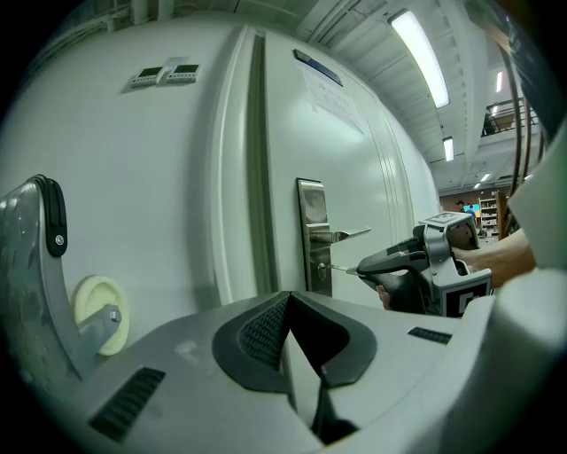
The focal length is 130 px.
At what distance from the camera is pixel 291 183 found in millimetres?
265

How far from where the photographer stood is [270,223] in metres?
0.24

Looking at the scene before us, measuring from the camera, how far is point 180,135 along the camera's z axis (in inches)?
7.58

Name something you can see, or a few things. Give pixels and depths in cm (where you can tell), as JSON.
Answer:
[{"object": "pale wheel", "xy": [96, 309]}, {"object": "plate", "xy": [312, 232], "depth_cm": 26.8}, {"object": "key", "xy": [344, 269]}]

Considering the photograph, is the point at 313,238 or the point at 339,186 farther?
the point at 339,186

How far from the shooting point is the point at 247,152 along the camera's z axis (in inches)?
9.41

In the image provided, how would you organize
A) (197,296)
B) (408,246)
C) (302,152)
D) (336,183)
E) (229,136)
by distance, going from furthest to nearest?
(336,183)
(302,152)
(229,136)
(197,296)
(408,246)

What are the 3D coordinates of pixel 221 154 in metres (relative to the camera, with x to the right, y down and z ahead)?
(-0.121, -0.133, 0.215)

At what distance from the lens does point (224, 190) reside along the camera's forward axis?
8.54 inches

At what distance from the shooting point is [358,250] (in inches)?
14.35

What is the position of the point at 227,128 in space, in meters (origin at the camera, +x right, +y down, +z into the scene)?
(-0.119, -0.199, 0.221)

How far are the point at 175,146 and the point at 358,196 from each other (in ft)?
1.58

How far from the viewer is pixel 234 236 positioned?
0.22 m

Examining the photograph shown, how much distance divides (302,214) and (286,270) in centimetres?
11.6

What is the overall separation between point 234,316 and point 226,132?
11.71 inches

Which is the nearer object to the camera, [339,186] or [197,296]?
[197,296]

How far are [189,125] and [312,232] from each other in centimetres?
34.2

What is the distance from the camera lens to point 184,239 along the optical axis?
19.3 cm
